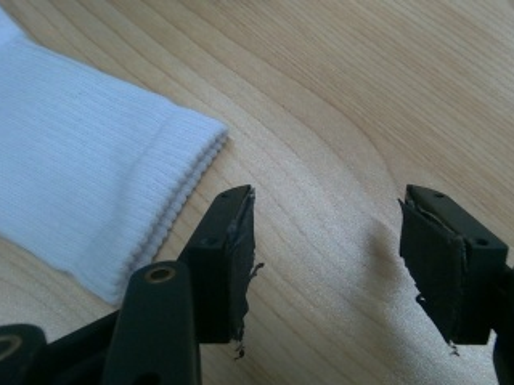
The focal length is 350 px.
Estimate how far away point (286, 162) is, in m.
0.133
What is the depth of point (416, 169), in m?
0.132
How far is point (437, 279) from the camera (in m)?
0.080
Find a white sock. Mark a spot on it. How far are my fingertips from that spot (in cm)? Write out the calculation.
Where the fingertips would meet: pixel (325, 212), depth ~ 11.2 cm
White sock: pixel (87, 156), depth ~ 13.1 cm
Forward = object depth - fingertip depth = 13.1 - 11.2 = 1.9 cm
Right of the fingertips ~ -8.8 cm
Down from the fingertips ~ -2.0 cm
Straight-line distance = sqrt(forward**2 + right**2 + down**2) = sqrt(1.9**2 + (-8.8)**2 + (-2.0)**2) = 9.2 cm
